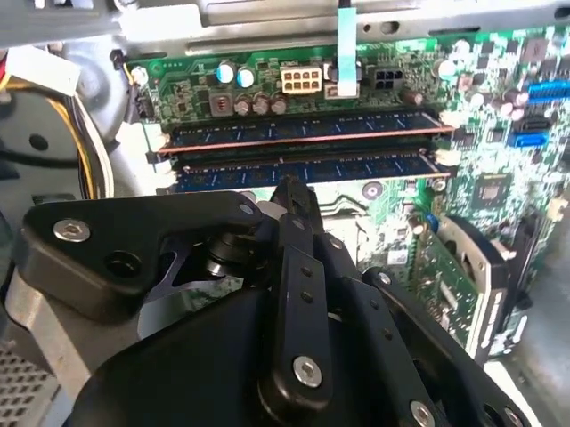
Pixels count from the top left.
<question>What distance is there between the end latches at (445, 157) and the spot at (314, 293)?
1) 13 centimeters 2) 25 centimeters 3) 7 centimeters 4) 48 centimeters</question>
<answer>1</answer>
<question>Let me check the distance from the spot at (390, 204) to the spot at (377, 44).
1) 30 centimeters 2) 20 centimeters 3) 14 centimeters 4) 9 centimeters</question>
<answer>4</answer>
<question>Please report the distance between the lens and the end latches at (445, 157).
1) 12 centimeters 2) 5 centimeters 3) 18 centimeters 4) 8 centimeters</question>
<answer>3</answer>
<question>need distance the spot at (429, 167) to the spot at (93, 134)
1) 18 centimeters 2) 12 centimeters 3) 26 centimeters</question>
<answer>1</answer>
<question>Do you think the spot at (377, 44) or the spot at (390, 204) is closer to the camera?
1) the spot at (390, 204) 2) the spot at (377, 44)</question>
<answer>2</answer>
<question>What distance is the spot at (93, 134) from the camera at?
1) 19 centimeters 2) 158 centimeters 3) 39 centimeters 4) 78 centimeters</question>
<answer>1</answer>
